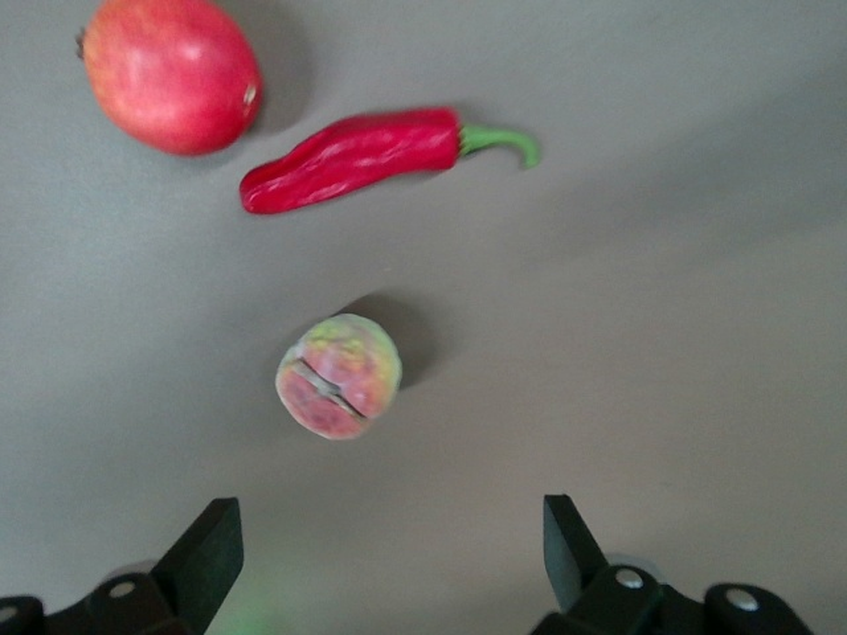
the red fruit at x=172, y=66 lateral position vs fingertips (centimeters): left: 10.0
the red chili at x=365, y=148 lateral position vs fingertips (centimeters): left: 1.9
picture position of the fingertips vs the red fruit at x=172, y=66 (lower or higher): lower
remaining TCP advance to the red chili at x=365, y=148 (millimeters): 115
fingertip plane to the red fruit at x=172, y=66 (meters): 0.080
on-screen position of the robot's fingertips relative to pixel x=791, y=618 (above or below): above
